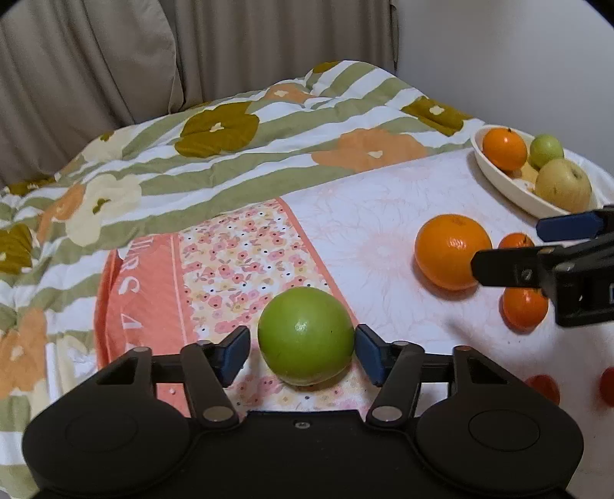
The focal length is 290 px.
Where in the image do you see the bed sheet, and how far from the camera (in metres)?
(384, 215), 0.248 metres

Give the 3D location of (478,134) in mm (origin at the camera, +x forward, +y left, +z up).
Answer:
(283, -222, 166)

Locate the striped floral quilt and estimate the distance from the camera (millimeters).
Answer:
(230,153), 718 millimeters

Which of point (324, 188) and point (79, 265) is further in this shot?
point (79, 265)

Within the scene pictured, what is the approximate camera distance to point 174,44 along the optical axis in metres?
0.684

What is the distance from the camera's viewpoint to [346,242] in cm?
23.1

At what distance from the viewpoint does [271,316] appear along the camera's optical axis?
137mm

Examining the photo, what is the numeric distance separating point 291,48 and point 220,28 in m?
0.340

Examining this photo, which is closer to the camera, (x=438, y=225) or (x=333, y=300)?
(x=333, y=300)

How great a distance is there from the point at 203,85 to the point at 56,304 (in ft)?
3.299

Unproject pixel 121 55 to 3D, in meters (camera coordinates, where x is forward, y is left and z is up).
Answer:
(0.651, 0.644, 0.752)

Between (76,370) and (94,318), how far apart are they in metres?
0.324

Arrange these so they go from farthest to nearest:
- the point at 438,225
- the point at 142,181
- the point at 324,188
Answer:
1. the point at 142,181
2. the point at 324,188
3. the point at 438,225

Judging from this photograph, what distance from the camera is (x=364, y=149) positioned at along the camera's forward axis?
0.650m

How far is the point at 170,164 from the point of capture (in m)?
0.695

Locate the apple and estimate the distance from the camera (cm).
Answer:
(306, 337), 12.7 cm

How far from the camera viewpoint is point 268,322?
136mm

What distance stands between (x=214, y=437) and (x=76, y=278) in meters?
0.657

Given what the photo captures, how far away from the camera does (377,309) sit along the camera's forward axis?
19.1cm

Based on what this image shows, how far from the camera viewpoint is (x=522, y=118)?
69.0cm
